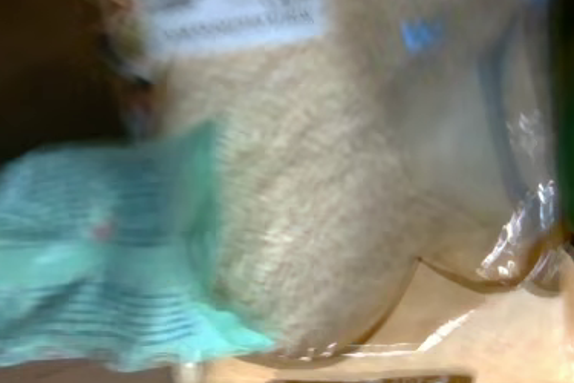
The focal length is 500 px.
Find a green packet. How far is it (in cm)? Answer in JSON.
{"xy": [58, 245], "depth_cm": 14.6}
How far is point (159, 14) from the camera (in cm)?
12.9
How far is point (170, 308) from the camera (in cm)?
13.9
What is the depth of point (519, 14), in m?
0.10
